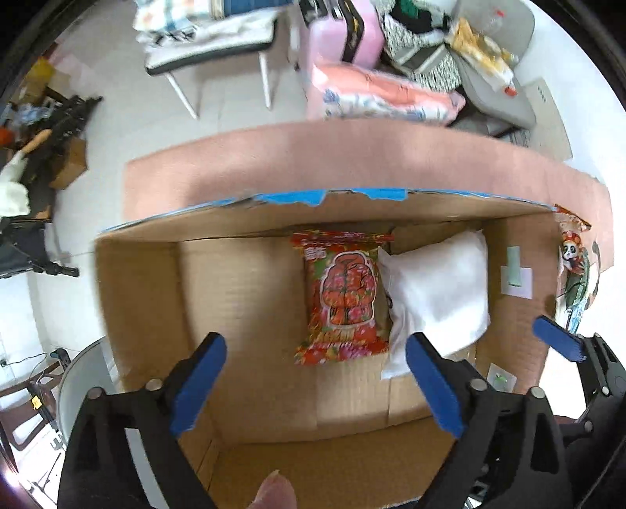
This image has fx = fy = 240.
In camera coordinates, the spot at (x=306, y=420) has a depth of 22.6 centimeters.
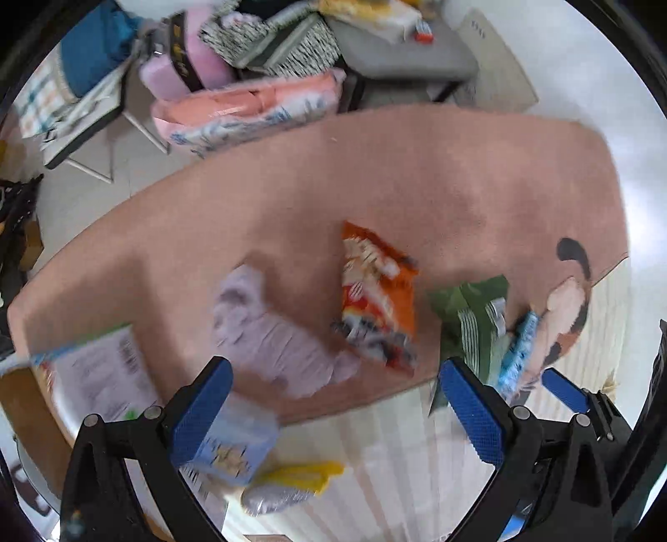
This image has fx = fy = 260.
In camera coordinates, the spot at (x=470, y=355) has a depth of 17.4 centimeters.
